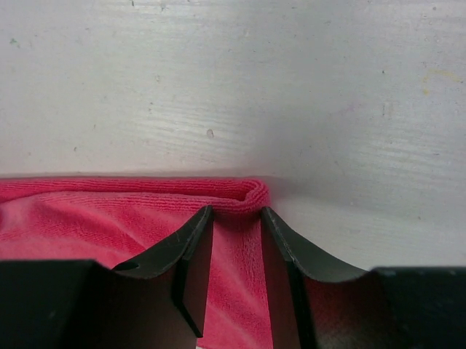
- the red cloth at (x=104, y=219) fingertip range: 3.8 inches
